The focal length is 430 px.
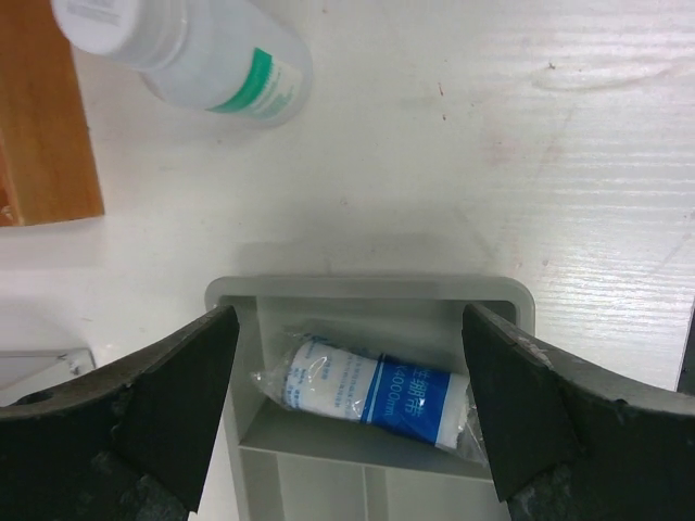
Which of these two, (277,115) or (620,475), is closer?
(620,475)

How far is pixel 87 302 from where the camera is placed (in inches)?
10.48

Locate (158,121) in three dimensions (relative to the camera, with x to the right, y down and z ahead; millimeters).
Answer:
(-104, -74, 224)

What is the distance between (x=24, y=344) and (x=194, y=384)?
0.265 m

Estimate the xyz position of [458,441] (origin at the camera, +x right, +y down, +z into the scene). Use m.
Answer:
(0.045, 0.078, 0.181)

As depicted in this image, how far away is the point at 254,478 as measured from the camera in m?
0.225

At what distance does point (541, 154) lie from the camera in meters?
0.175

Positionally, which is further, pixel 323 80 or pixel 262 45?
pixel 323 80

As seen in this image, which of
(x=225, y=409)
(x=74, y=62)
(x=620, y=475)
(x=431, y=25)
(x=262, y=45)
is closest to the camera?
(x=620, y=475)

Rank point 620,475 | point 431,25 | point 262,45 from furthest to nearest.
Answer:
point 431,25 → point 262,45 → point 620,475

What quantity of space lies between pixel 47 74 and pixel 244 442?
0.703 feet

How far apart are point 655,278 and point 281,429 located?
7.33 inches

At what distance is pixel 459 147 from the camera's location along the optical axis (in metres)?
0.183

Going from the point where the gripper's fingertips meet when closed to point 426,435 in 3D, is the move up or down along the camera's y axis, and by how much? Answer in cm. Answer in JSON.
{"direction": "down", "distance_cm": 5.6}

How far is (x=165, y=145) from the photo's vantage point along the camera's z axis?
22.5 centimetres

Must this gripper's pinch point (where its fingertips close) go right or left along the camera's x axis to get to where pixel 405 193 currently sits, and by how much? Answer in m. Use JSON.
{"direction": "right", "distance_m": 0.026}

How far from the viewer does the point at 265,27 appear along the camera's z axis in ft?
0.512

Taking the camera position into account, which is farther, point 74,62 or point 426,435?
point 74,62

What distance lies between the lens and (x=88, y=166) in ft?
0.779

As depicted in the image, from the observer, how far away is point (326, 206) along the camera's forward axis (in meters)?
0.207

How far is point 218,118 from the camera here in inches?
8.39

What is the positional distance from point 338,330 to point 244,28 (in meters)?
0.140

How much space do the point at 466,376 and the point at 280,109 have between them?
0.149 m

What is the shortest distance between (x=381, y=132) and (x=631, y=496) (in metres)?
0.162

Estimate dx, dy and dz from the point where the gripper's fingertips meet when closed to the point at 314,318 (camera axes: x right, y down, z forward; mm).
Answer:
(-18, 11, 71)

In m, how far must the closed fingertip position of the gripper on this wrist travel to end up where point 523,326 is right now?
0.066

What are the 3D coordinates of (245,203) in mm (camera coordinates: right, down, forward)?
(-56, -29, 219)
